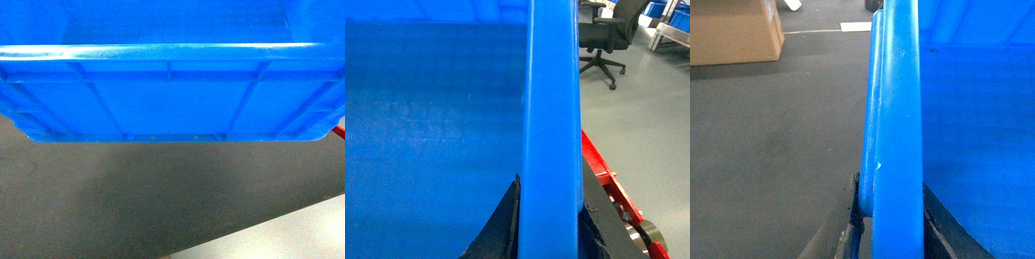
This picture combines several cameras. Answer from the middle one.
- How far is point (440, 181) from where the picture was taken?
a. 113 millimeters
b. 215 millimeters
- b. 215 millimeters
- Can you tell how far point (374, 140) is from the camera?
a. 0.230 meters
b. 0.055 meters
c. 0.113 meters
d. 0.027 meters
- a. 0.230 meters
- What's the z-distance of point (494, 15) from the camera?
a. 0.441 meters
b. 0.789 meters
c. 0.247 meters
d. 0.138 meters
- c. 0.247 meters
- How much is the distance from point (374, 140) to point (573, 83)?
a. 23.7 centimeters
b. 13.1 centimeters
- a. 23.7 centimeters
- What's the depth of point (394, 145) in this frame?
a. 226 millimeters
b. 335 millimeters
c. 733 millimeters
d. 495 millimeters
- a. 226 millimeters
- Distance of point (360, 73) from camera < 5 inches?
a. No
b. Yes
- a. No
